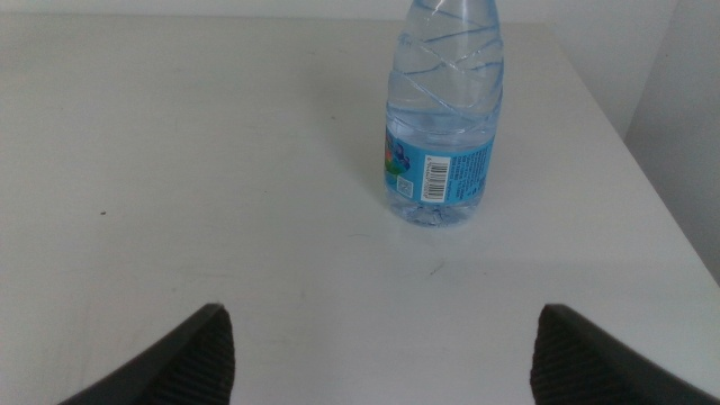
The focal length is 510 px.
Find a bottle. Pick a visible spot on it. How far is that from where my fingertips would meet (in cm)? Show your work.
Where the fingertips would meet: at (388, 337), depth ≈ 11.9 cm
Bottle: at (446, 74), depth ≈ 25.1 cm
Ahead = object depth − fingertip depth = 25.1 − 11.9 = 13.2 cm
Right of the fingertips ≈ 3.6 cm
Down from the fingertips ≈ -9.4 cm
Total distance = √(ahead² + right² + down²) = √(13.2² + 3.6² + (-9.4)²) = 16.6 cm
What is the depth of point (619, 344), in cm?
9.5
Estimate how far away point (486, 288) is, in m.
0.282
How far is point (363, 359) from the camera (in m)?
0.247
